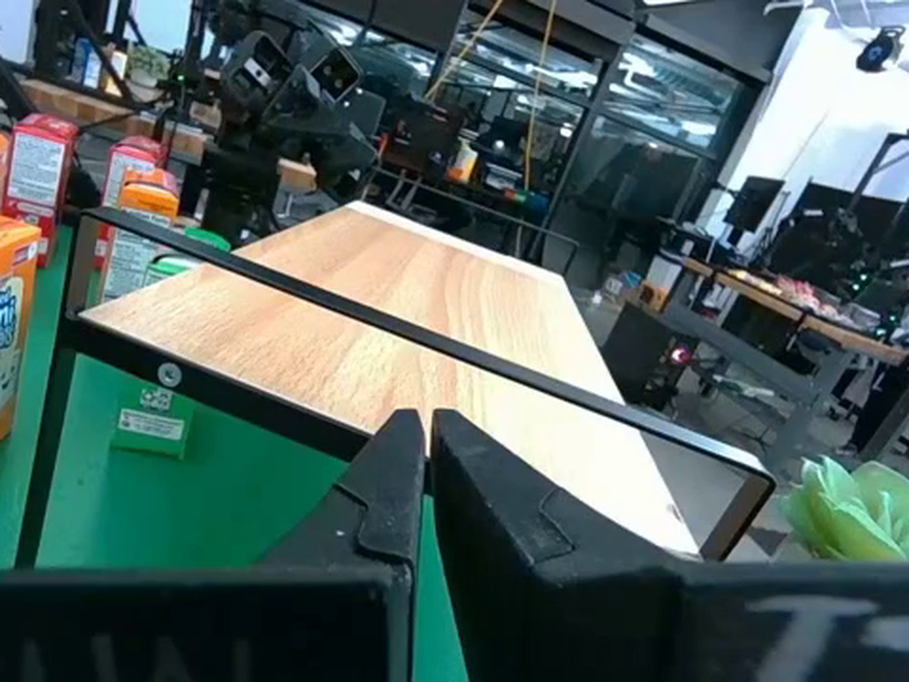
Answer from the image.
The z-distance from the camera to the orange cereal box at column 148, row 196 is 48 cm.
Distance from the claw tips to the green box at column 152, row 429 is estimated at 29 cm.
For alignment with the orange cereal box at column 148, row 196, the direction of travel is left.
